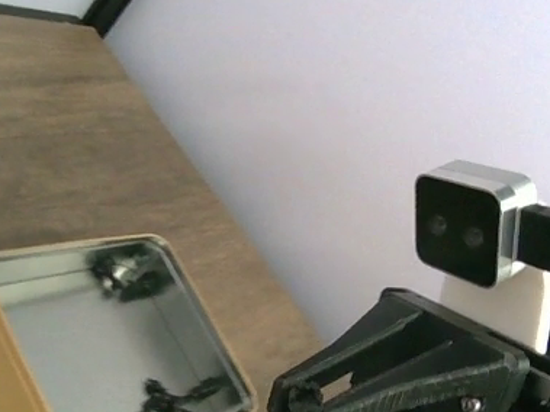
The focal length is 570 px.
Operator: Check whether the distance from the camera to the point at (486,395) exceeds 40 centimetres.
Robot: No
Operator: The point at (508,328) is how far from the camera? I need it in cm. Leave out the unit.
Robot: 23.0
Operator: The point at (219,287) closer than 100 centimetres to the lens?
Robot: Yes
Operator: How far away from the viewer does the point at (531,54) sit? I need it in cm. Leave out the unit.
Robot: 61.1
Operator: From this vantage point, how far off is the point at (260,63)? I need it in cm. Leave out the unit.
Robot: 74.6
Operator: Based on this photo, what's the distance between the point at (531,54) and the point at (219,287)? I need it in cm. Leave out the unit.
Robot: 41.4
